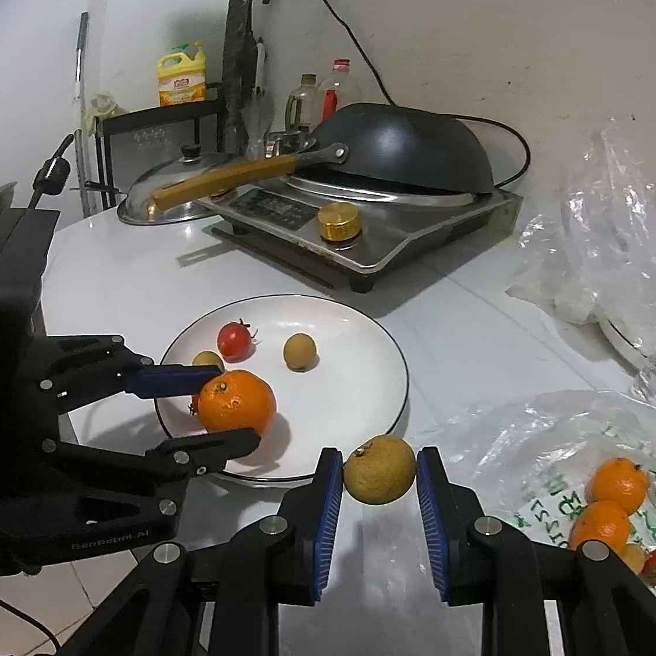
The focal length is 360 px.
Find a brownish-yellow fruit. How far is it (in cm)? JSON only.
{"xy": [378, 469], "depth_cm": 11.4}
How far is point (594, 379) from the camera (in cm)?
32.2
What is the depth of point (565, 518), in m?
0.205
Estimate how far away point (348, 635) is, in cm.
14.4
